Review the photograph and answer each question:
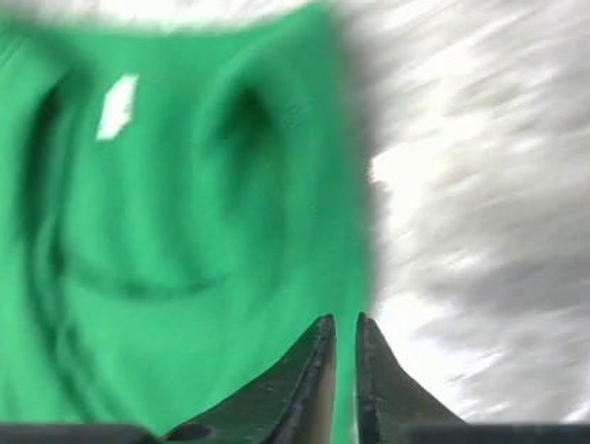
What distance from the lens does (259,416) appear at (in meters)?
0.08

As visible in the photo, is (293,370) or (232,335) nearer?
(293,370)

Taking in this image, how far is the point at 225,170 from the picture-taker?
21.0 centimetres

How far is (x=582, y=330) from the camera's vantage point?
176 mm

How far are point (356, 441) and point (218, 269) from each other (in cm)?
8.5

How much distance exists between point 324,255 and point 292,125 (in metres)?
0.05

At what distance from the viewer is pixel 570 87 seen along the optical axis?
17.0cm

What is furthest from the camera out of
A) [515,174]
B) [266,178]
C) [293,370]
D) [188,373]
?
[188,373]

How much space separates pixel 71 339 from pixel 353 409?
0.13 metres

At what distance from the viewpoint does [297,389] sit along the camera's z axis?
10.3 cm

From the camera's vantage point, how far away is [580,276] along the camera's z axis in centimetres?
17.5

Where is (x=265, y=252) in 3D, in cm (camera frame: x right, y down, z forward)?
(-1.1, 1.2, 21.3)

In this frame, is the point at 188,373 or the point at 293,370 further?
the point at 188,373

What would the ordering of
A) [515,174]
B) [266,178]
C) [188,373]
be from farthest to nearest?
[188,373] → [266,178] → [515,174]

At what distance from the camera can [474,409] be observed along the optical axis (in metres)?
0.19

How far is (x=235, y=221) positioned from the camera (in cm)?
21.4

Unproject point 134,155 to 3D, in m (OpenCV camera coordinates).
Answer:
(-0.061, -0.025, 0.228)

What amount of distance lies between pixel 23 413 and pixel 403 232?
196 millimetres

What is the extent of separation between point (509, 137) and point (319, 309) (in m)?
0.09

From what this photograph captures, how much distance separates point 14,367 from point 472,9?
24.0cm

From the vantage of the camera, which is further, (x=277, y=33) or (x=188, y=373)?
(x=188, y=373)

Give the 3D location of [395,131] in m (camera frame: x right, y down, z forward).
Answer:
(0.035, -0.031, 0.193)

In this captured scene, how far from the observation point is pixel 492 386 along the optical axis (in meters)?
0.19
